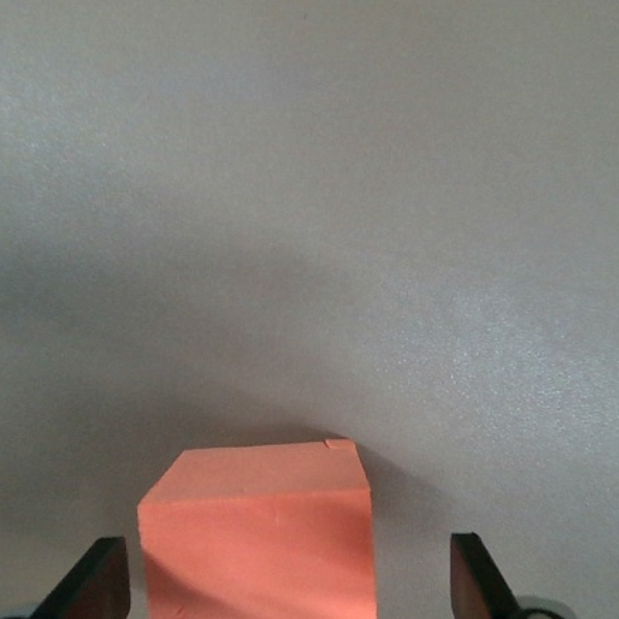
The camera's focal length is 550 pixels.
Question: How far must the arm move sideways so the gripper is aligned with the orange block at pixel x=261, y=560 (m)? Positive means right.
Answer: -0.007

